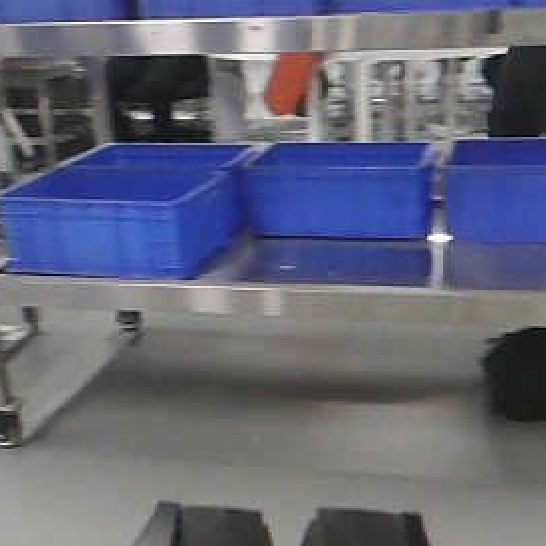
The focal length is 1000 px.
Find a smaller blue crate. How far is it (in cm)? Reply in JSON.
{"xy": [129, 222], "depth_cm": 195.0}
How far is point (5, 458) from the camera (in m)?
2.088
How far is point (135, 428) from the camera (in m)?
2.179
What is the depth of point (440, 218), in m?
2.223
